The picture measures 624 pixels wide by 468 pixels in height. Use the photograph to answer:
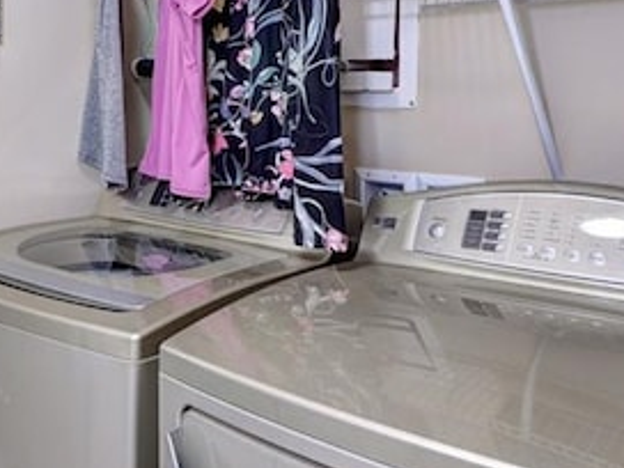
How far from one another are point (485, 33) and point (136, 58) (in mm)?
864

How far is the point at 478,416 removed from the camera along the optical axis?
33.9 inches

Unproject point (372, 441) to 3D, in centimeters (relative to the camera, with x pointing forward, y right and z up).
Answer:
(86, 6, -21)

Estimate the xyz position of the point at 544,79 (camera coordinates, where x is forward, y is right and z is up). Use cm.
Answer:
(167, 42, 28)

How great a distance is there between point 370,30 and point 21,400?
1.09 metres

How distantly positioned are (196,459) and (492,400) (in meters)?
0.37

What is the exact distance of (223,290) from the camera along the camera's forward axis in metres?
1.34

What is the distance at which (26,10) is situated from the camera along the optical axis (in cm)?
194

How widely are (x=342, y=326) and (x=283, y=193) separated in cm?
58

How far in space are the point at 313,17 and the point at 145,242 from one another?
565 mm

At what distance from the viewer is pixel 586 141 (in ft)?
5.37

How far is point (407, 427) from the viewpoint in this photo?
0.85 meters

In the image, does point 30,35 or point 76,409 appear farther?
point 30,35

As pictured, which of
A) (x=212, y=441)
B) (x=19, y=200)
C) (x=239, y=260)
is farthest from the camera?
(x=19, y=200)

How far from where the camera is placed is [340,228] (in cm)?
163

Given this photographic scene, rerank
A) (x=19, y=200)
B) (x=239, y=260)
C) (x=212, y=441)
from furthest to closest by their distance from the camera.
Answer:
(x=19, y=200) → (x=239, y=260) → (x=212, y=441)

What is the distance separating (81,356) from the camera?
45.7 inches

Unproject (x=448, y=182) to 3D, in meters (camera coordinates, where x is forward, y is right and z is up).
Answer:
(1.78, 0.27, 0.10)

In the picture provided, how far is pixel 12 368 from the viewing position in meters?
1.26

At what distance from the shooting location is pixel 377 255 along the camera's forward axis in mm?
1576

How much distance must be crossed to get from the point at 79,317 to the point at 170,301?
0.46ft

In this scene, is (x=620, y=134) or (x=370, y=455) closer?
(x=370, y=455)
